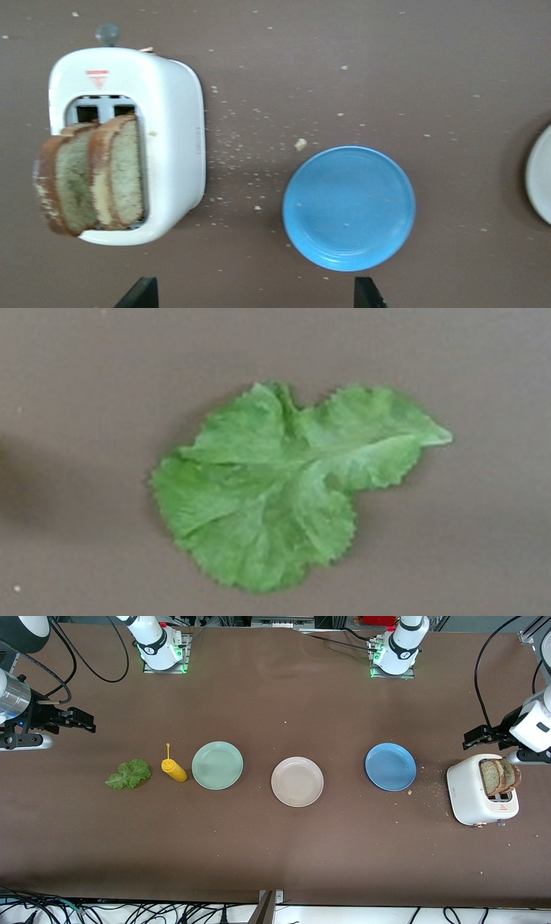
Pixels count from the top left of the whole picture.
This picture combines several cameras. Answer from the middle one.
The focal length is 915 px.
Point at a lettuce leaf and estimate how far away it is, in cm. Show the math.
Pixel: (286, 478)
Opposite edges: (195, 564), (373, 386)
Span in the image = √((373 − 195)² + (564 − 386)²) = 252 px
Real span ≈ 14.7 cm
Distance = focal length × real span ÷ span in the image = 915 × 14.7 ÷ 252 = 53.4 cm
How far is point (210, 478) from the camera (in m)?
0.528
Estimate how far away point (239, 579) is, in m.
0.549
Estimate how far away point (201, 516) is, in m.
0.533
